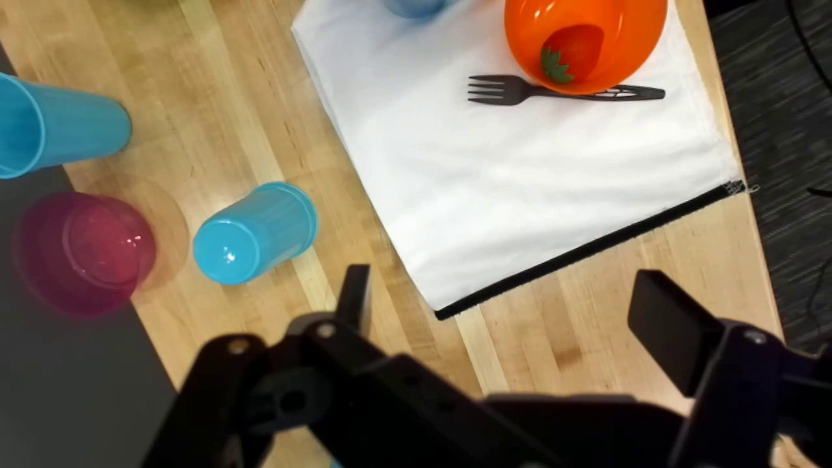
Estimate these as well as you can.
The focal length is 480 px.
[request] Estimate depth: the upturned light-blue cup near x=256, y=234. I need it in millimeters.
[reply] 346 millimeters.
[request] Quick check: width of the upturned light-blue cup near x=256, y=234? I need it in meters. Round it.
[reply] 0.06 meters.
